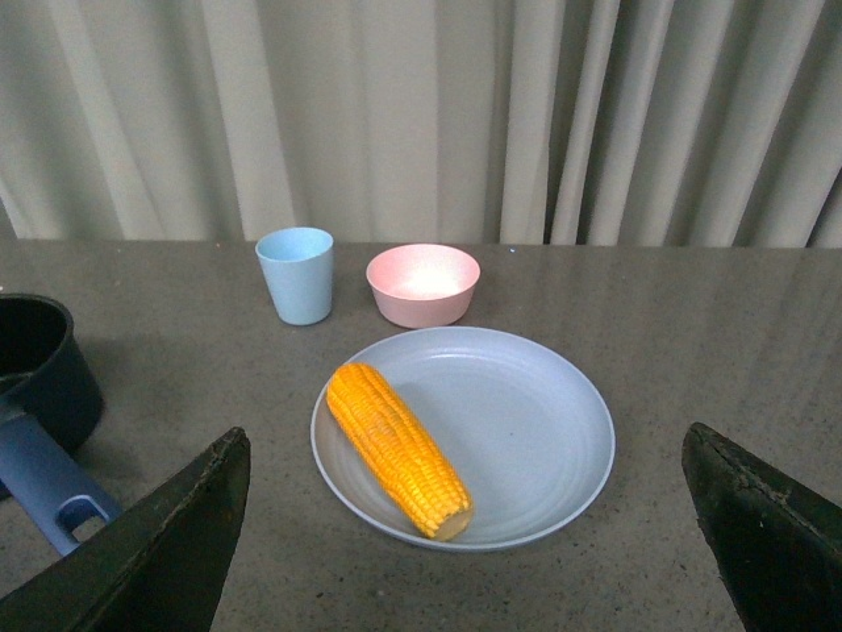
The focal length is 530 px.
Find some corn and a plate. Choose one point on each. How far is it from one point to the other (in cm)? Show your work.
Corn: pixel (399, 450), depth ~ 34.2 cm
Plate: pixel (519, 420), depth ~ 42.6 cm
Gap across the image ~ 9.4 cm
Depth gap = 42.6 - 34.2 = 8.4 cm
Straight-line distance = sqrt(gap across the image**2 + depth gap**2) = sqrt(9.4**2 + 8.4**2) = 12.6 cm
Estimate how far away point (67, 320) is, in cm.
41.1
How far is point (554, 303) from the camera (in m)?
0.586
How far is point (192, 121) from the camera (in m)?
0.658
